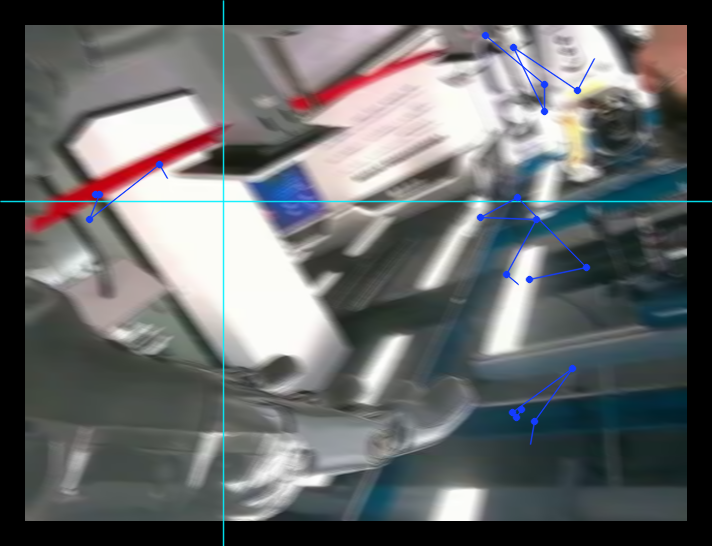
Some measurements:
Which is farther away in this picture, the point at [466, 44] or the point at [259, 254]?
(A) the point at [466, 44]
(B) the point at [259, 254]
B

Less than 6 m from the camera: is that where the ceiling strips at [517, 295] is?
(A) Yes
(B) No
A

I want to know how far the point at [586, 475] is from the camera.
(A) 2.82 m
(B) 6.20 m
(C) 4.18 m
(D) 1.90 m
D

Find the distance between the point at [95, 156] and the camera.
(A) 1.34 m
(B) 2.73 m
B

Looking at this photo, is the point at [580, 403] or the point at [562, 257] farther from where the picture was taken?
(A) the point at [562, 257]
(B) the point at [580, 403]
A

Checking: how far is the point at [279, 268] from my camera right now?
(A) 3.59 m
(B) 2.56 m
A

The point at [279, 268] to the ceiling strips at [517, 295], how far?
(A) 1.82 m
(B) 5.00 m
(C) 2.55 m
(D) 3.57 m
A

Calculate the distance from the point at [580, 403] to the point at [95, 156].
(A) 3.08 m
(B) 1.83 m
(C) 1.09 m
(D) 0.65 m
A

